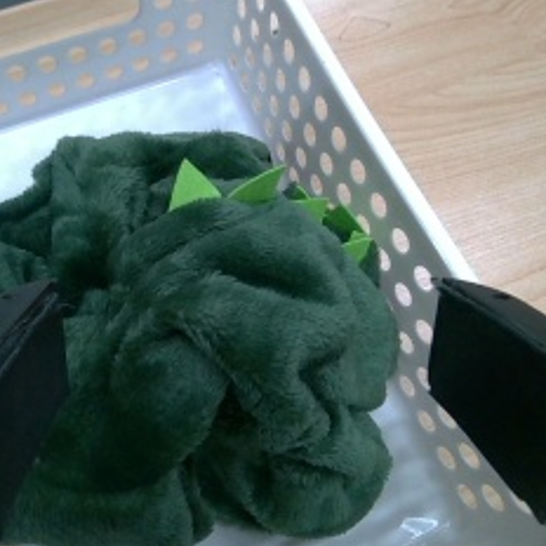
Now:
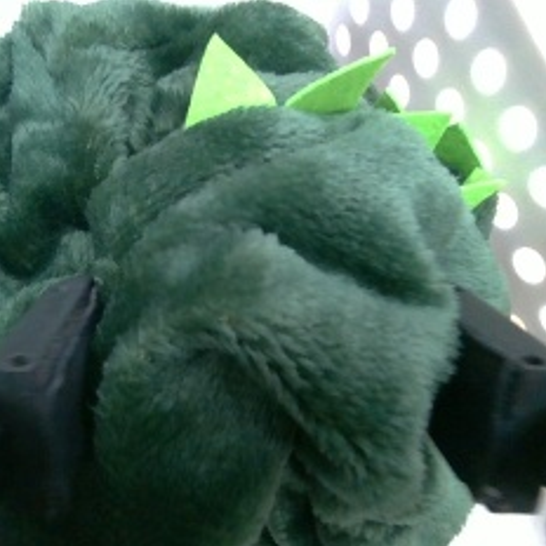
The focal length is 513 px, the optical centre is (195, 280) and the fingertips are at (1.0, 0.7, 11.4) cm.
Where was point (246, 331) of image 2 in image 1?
[191, 316]
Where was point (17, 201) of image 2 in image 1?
[55, 268]
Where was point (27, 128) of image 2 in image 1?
[62, 220]
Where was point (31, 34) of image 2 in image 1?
[65, 159]
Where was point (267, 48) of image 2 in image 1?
[220, 163]
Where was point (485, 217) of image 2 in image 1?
[373, 264]
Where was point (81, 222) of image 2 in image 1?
[99, 282]
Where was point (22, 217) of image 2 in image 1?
[58, 279]
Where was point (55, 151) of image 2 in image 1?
[81, 234]
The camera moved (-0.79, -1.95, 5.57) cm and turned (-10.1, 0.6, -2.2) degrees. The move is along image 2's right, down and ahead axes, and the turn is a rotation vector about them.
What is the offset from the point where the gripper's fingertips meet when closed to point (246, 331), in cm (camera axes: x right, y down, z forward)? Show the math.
Same point in image 1: (191, 316)
Lens distortion: small
Without the rotation = (191, 316) rotated by (10.1, -0.6, 2.2) degrees = (186, 225)
Disparity in y = 225 − 331 = -106 px
Pixels from centre = 225 − 280 = -55 px
Depth = (focal length × move down − pixels from centre × move ahead) / disparity = (513 × (-1.95) − (-55) × 5.57) / (-106) = (-1000.35 − (-306.35)) / (-106) = -694 / (-106) = 6.5 cm
Right of the camera = (x − centre x) × depth / focal length = (246 − 195) × 6.5 / 513 = 0.6 cm
Down from the camera = (y − centre y) × depth / focal length = (331 − 280) × 6.5 / 513 = 0.6 cm
From the fingertips = (right, down, depth) − fingertips = (0.6, 0.6, 6.5) − (1.0, 0.7, 11.4) = (-0.4, -0.1, -4.9) cm
Between the fingers? maybe
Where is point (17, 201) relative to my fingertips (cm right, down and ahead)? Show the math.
Same point in image 1: (55, 268)
Lens distortion: small
Without the rotation = (55, 268) rotated by (10.1, -0.6, 2.2) degrees = (49, 170)
Disparity in x = 49 − 17 = 32 px
Pixels from centre = 49 − 195 = -146 px
Depth = (focal length × move right − pixels from centre × move ahead) / disparity = (513 × (-0.79) − (-146) × 5.57) / 32 = (-405.27 − (-813.22)) / 32 = 407.95 / 32 = 12.7 cm
Right of the camera = (x − centre x) × depth / focal length = (17 − 195) × 12.7 / 513 = -4.4 cm
Down from the camera = (y − centre y) × depth / focal length = (201 − 280) × 12.7 / 513 = -2.0 cm
From the fingertips = (right, down, depth) − fingertips = (-4.4, -2.0, 12.7) − (1.0, 0.7, 11.4) = (-5.4, -2.7, 1.3) cm
Between the fingers? no
